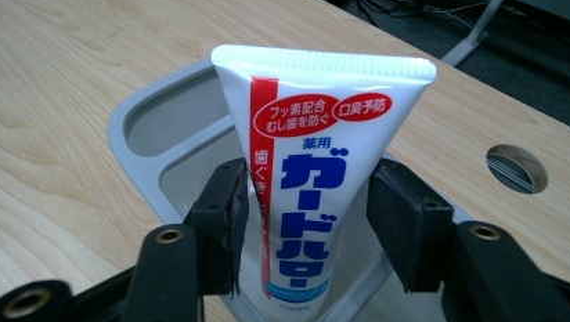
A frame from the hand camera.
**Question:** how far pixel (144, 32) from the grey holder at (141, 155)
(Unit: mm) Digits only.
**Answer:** 274

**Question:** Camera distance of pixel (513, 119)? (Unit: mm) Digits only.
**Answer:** 286

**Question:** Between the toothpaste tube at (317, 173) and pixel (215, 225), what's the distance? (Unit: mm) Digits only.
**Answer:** 28

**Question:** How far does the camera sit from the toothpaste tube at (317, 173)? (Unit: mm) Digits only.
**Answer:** 77

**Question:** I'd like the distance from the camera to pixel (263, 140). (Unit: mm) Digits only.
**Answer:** 72

